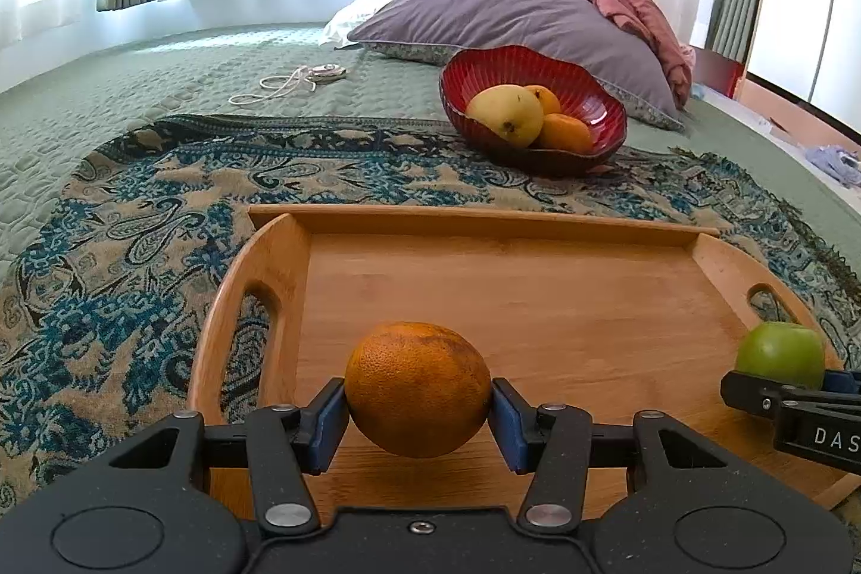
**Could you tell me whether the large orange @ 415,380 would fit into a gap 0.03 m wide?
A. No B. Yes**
A.

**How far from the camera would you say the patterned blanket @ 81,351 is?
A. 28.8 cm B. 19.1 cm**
B.

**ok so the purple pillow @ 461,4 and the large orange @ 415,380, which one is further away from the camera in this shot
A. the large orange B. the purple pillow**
B.

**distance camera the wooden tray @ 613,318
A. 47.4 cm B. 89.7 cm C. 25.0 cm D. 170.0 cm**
C.

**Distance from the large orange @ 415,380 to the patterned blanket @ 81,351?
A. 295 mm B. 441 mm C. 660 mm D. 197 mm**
D.

